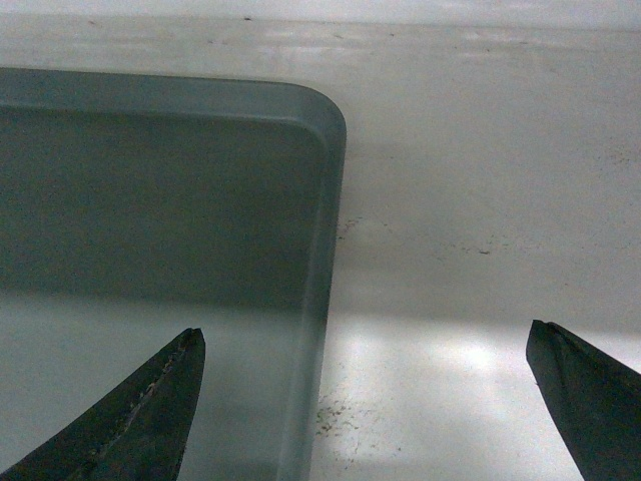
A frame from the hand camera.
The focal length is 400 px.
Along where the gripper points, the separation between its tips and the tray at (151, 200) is 9 cm.
